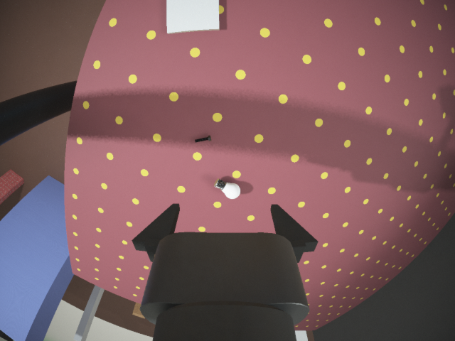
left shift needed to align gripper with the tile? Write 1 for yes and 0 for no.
1
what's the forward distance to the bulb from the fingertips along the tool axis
The bulb is 96 millimetres ahead.
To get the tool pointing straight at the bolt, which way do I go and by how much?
Shift 26 millimetres to the left and 13 millimetres up.
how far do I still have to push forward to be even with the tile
Around 110 millimetres forward.
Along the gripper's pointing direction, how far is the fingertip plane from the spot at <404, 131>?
Around 114 millimetres to go.
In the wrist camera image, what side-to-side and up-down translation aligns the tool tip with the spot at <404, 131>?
Just 281 millimetres to the right and 37 millimetres up.
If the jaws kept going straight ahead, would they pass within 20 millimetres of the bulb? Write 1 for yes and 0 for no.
0
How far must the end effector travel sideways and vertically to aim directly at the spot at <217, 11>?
The offset is 8 millimetres to the left and 163 millimetres up.
